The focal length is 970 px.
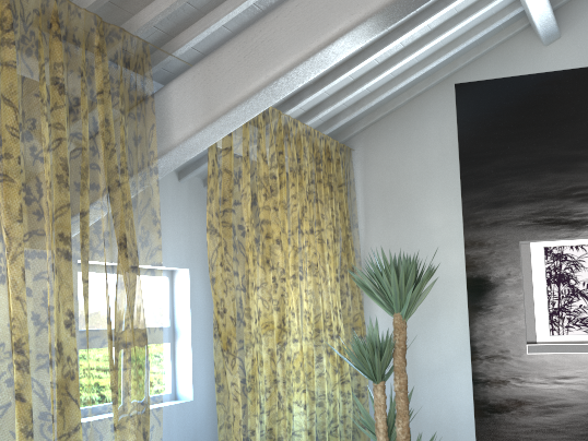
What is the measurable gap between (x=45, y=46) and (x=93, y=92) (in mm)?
1073

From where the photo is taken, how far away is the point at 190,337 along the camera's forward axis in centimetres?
685

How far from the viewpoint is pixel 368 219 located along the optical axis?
778 cm

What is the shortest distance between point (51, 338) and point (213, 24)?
4.12 meters

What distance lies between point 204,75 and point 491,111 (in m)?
1.96

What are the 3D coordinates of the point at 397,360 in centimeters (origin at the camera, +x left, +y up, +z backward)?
(-48, -66, -460)

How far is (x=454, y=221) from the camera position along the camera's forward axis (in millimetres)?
7559

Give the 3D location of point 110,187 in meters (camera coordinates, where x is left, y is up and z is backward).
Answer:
(2.54, 0.46, -13.28)

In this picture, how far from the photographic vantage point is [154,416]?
933cm

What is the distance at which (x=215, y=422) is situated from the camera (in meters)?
7.14

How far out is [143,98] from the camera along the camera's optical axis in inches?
329

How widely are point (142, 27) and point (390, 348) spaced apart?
192 cm

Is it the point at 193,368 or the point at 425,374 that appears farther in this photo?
the point at 425,374

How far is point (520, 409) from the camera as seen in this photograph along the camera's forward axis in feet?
18.6

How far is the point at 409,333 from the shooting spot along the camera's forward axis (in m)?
7.60

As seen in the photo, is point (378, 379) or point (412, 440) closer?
point (378, 379)

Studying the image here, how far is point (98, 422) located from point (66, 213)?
4288mm

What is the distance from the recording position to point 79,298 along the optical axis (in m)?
8.90

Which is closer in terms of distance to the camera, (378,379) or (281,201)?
(378,379)

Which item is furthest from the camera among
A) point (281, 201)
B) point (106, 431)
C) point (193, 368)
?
point (281, 201)

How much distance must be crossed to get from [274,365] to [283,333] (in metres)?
2.71

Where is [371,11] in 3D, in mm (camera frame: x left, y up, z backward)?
(-348, 955, -4476)

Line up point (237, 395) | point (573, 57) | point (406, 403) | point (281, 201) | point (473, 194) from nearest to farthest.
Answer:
1. point (406, 403)
2. point (473, 194)
3. point (573, 57)
4. point (237, 395)
5. point (281, 201)
